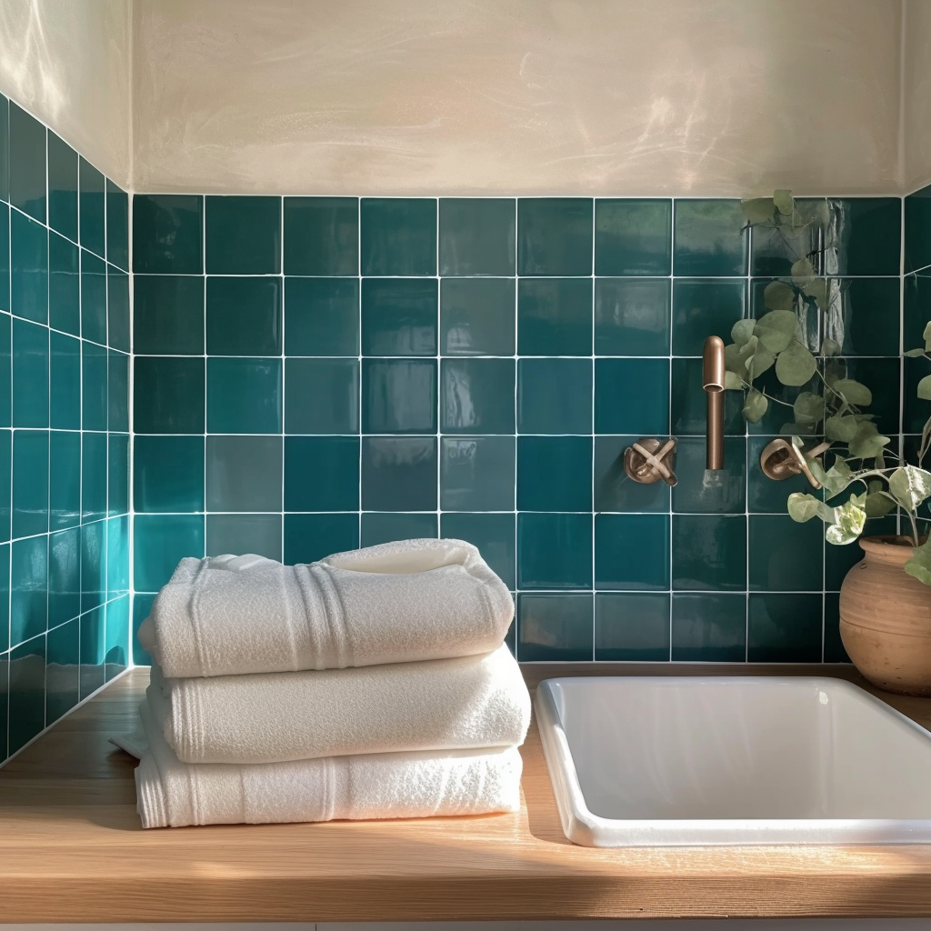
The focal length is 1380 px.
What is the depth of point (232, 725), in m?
1.17
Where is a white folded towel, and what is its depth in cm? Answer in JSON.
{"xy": [319, 786], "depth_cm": 119.2}
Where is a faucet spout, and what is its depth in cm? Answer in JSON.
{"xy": [714, 400], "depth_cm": 162.2}
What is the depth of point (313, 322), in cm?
170.3
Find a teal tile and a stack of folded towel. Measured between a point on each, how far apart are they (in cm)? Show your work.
Teal tile: pixel (27, 692), depth ~ 137.9 cm
Stack of folded towel: pixel (330, 688), depth ~ 119.0 cm
Difference in the image plane ~ 32.3 cm
Depth difference = 137.9 - 119.0 = 18.9 cm
Total distance = sqrt(difference in the image plane**2 + depth difference**2) = sqrt(32.3**2 + 18.9**2) = 37.4 cm
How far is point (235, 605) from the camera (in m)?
1.19
